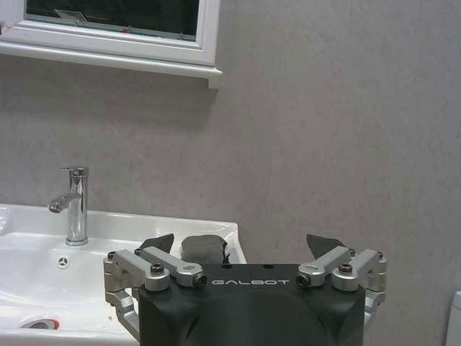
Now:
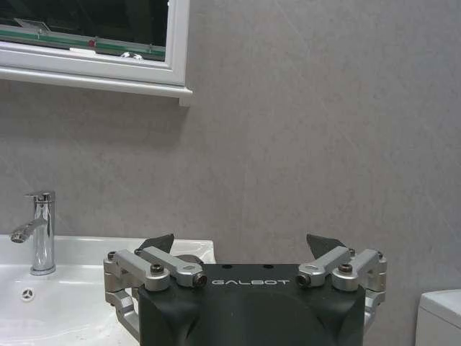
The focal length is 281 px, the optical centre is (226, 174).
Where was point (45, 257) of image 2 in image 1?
[78, 230]
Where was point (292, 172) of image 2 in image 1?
[320, 158]
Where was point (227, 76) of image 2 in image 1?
[257, 57]
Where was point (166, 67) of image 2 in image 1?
[196, 47]
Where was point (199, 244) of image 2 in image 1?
[223, 226]
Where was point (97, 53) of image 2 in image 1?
[131, 35]
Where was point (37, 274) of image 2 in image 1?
[72, 244]
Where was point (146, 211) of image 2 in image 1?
[173, 191]
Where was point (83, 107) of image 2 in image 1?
[116, 87]
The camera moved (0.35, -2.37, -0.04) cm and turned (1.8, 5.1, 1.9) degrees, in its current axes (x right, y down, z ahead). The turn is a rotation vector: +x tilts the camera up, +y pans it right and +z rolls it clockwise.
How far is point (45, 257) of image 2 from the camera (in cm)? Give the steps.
In image 1: (78, 230)
Lens distortion: small
Without the rotation = (78, 230) rotated by (-1.8, -5.1, -1.9) degrees = (45, 248)
Shift in y = 248 - 257 = -9 px, too small to triangulate
Depth by eye ~ 62.8 cm
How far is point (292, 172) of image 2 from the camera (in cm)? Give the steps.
In image 1: (320, 158)
Lens distortion: small
Without the rotation = (320, 158) rotated by (-1.8, -5.1, -1.9) degrees = (292, 165)
Shift in y = 165 - 172 = -7 px, too small to triangulate
Depth by eye ~ 81.0 cm
